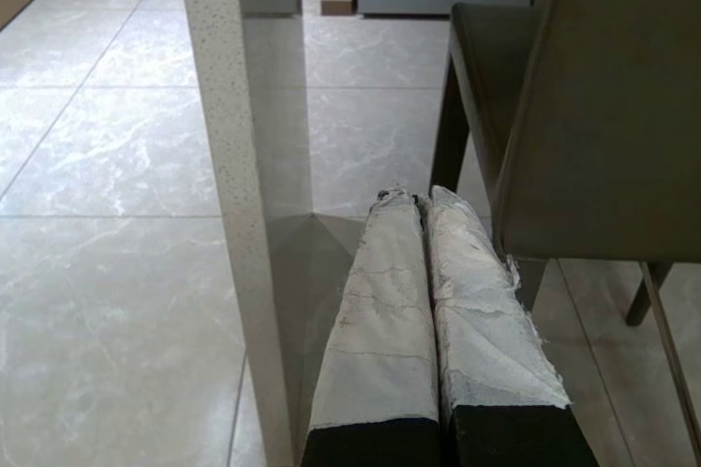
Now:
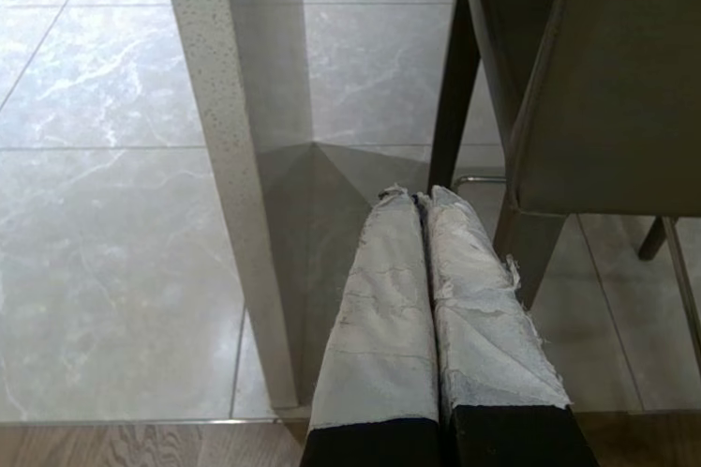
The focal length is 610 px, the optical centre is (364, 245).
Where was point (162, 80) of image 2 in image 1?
[170, 155]
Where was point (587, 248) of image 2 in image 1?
[576, 314]
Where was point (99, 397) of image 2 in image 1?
[96, 455]
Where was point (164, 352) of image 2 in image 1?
[162, 411]
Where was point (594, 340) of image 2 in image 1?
[585, 403]
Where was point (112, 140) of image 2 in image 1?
[120, 209]
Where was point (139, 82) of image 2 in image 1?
[147, 156]
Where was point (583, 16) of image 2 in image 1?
[550, 80]
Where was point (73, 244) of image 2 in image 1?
[77, 306]
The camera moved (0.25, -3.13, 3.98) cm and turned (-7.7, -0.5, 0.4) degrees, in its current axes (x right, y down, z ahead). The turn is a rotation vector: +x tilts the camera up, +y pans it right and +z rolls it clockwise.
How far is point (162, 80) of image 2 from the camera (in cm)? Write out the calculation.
Same point in image 1: (170, 155)
Lens distortion: small
Without the rotation = (170, 155) rotated by (7.7, 0.5, -0.4) degrees = (169, 71)
Disparity in y = 71 - 80 = -9 px, too small to triangulate
Depth ≈ 140.8 cm
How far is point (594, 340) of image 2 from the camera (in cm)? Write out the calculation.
Same point in image 1: (585, 403)
Lens distortion: small
Without the rotation = (585, 403) rotated by (7.7, 0.5, -0.4) degrees = (586, 317)
Disparity in y = 317 - 340 = -23 px
Pixels from centre = 317 - 245 = 72 px
Depth = (focal length × move down - pixels from centre × move ahead) / disparity = (610 × (-3.13) - 72 × 3.98) / (-23) = (-1909.3 - 286.56) / (-23) = -2195.86 / (-23) = 95.5 cm
